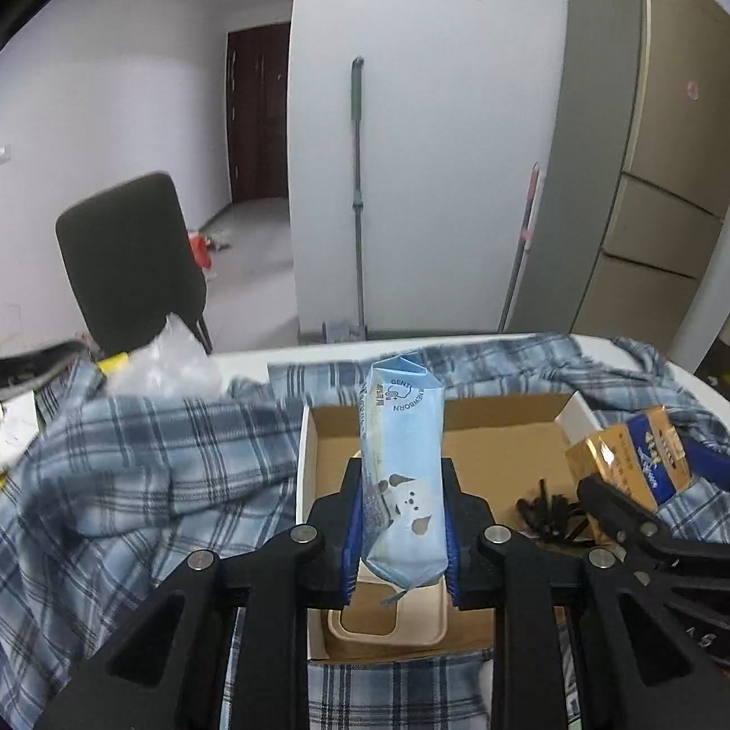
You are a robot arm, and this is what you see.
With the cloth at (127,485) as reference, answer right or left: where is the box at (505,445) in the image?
right
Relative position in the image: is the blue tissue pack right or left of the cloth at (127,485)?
right
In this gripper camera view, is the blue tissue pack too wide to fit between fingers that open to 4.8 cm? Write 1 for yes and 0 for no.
0
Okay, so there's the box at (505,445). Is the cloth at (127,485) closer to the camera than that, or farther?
closer
